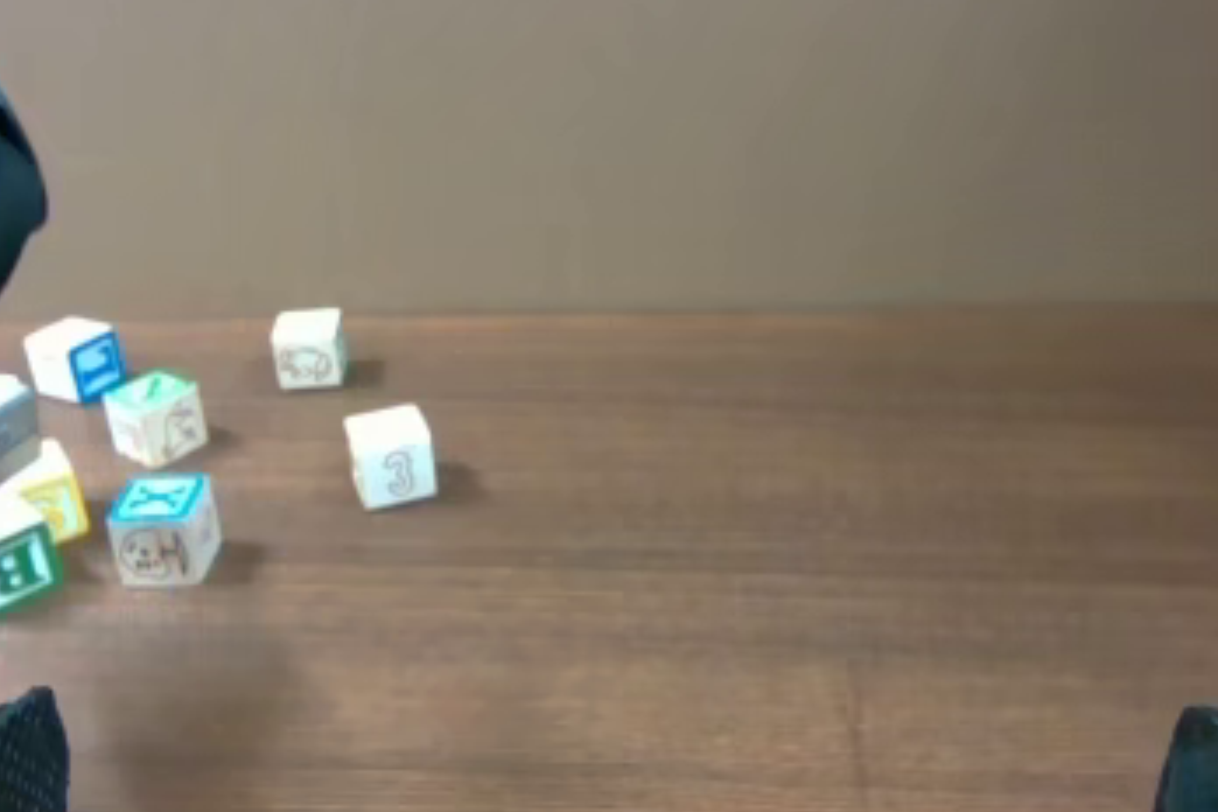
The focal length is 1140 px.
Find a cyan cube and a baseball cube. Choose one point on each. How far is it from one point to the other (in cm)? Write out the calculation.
Cyan cube: pixel (75, 351), depth ≈ 54.3 cm
Baseball cube: pixel (169, 540), depth ≈ 41.1 cm
Gap across the image ≈ 11.8 cm
Depth gap = 54.3 − 41.1 = 13.2 cm
Straight-line distance = √(gap across the image² + depth gap²) = √(11.8² + 13.2²) = 17.7 cm
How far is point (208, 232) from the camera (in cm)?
63.0
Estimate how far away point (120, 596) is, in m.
0.413
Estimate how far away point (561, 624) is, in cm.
39.4
